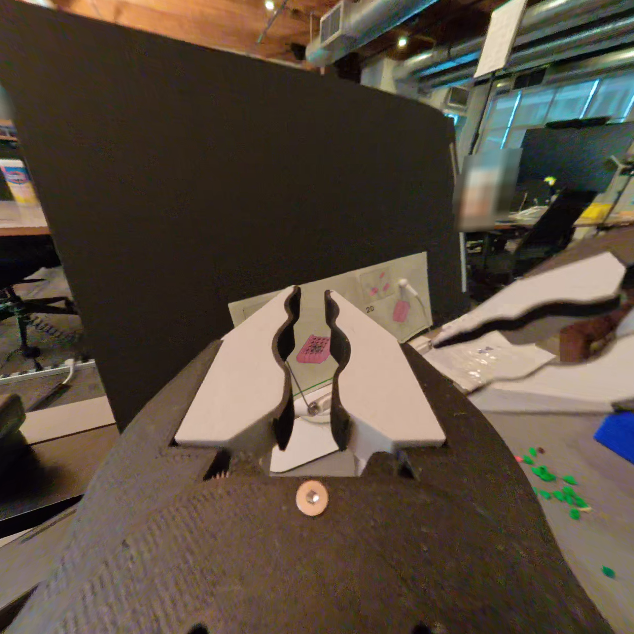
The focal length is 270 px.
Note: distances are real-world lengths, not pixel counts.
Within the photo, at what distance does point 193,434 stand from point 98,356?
153mm

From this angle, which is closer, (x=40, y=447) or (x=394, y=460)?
(x=394, y=460)

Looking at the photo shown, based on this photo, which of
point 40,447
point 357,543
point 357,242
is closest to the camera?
point 357,543

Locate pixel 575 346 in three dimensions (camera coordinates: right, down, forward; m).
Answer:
(0.181, 0.021, 0.186)

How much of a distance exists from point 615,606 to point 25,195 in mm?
2316

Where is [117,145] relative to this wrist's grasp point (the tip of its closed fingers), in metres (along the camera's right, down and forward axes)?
(-0.129, -0.096, 0.019)

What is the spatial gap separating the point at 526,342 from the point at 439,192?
9.97 inches

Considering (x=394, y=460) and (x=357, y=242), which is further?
(x=357, y=242)

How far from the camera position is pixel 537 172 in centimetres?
488.6

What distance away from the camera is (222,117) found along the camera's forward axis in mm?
204

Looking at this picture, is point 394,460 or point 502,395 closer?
point 394,460

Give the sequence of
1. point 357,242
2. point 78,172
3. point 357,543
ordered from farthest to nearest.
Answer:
point 357,242 > point 78,172 > point 357,543

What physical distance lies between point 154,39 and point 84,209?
125 millimetres

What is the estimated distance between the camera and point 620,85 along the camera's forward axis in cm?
464.2

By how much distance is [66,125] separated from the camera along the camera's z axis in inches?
6.23

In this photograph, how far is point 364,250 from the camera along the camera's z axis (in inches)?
11.45

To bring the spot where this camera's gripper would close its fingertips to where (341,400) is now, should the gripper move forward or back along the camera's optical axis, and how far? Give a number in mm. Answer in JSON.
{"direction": "back", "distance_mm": 79}

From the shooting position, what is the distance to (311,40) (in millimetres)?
4725

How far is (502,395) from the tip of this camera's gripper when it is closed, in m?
0.113

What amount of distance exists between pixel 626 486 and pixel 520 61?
6569 mm

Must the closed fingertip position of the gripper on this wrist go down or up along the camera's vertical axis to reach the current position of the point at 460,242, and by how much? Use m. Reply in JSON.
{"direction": "up", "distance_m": 0.097}

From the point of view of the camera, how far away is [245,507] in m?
0.049

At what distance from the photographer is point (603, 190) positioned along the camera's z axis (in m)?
4.231

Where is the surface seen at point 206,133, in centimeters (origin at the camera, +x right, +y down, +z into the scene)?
(-8.2, -13.7, 19.9)

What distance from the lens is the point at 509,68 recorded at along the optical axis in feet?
14.751

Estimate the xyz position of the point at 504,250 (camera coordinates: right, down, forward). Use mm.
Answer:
(1540, -548, 2190)

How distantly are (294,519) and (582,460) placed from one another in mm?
521
